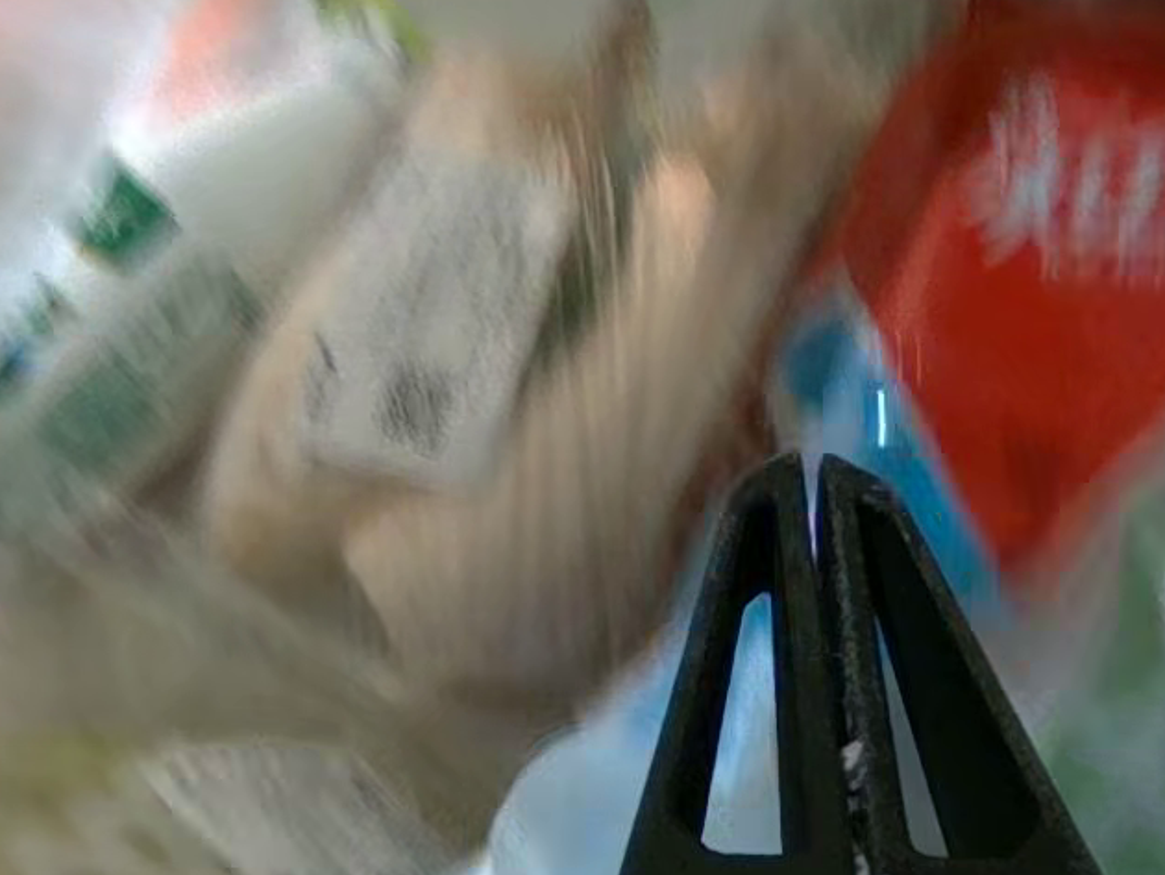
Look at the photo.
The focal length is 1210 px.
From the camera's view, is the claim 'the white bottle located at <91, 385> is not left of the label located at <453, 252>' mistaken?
yes

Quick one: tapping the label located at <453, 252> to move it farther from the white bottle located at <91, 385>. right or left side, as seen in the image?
left

